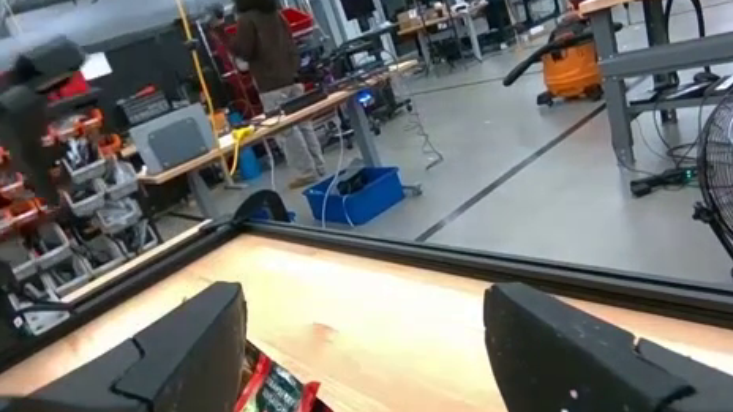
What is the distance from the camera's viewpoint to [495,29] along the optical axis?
5.232 m

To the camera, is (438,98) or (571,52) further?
(438,98)

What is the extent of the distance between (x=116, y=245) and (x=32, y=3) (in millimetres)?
3324

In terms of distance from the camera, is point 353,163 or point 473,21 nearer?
point 353,163

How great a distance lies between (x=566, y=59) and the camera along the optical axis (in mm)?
3704

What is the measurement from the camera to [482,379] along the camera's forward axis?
360 mm

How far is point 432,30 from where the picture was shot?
5.322 meters

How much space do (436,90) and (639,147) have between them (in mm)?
2987

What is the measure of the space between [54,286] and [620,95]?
9.301 feet

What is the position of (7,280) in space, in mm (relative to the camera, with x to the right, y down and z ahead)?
(-460, 95, 608)

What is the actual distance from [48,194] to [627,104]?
9.391ft

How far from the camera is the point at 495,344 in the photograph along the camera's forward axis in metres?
0.101

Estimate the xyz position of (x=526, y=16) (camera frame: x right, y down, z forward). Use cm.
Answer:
(153.4, -183.4, 511.3)

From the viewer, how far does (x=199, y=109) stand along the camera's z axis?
2.400 metres

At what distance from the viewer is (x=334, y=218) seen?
3186mm

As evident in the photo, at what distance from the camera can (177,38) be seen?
4.797 m

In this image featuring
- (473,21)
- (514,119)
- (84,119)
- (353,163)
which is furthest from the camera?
(473,21)

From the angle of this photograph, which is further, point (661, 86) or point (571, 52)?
point (571, 52)

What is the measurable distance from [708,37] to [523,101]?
1982 mm

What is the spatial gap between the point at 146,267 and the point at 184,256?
6.6 cm

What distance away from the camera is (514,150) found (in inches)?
132.50

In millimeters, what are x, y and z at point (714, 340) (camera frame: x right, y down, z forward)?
(210, 82, 330)

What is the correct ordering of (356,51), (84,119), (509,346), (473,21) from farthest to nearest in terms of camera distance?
(473,21) → (356,51) → (84,119) → (509,346)
